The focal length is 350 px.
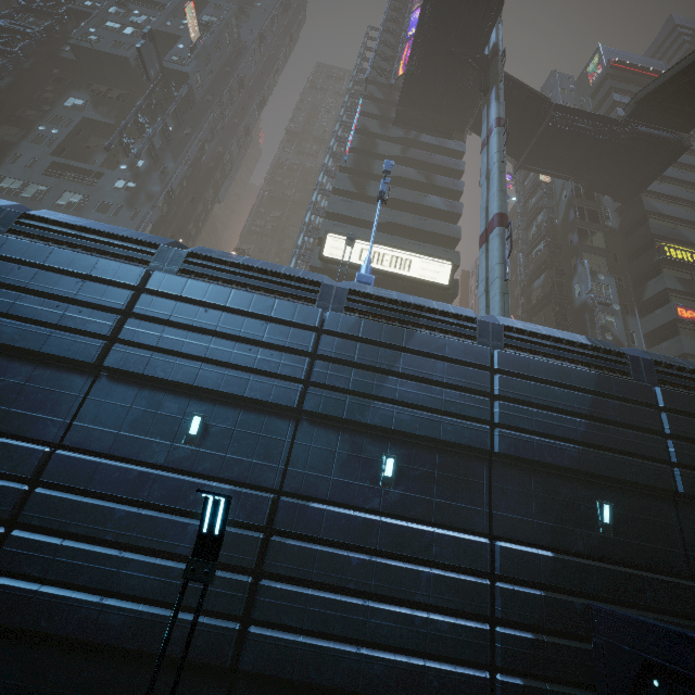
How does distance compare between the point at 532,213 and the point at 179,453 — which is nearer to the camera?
the point at 179,453

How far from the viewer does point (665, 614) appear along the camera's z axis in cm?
946

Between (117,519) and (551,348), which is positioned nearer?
(117,519)

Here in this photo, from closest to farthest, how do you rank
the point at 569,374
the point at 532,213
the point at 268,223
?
the point at 569,374 < the point at 532,213 < the point at 268,223

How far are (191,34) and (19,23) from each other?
16.6 metres

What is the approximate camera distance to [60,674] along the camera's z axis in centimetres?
743

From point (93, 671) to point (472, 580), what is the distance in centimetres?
892

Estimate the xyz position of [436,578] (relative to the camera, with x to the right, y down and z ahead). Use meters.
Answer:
(2.27, 5.92, 8.92)

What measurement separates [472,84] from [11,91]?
141 feet

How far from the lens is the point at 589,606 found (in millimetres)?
9039

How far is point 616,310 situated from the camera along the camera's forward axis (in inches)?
1121

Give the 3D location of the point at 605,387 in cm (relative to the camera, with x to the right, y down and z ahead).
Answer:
(894, 137, 1205)

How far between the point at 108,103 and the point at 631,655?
171 ft

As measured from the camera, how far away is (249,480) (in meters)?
9.52

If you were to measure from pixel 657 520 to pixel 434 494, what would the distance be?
6.97 m

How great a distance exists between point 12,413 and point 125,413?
2.86 m

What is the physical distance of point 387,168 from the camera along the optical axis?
1628 cm

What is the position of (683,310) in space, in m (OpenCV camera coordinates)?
(26.48, -2.95, 27.38)

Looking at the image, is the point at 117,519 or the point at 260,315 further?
the point at 260,315

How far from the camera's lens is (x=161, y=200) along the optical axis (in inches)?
1277

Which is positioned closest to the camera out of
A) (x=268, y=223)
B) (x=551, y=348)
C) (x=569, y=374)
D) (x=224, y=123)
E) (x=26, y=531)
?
(x=26, y=531)

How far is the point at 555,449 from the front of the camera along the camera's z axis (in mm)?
10844

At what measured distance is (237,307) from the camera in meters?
11.5
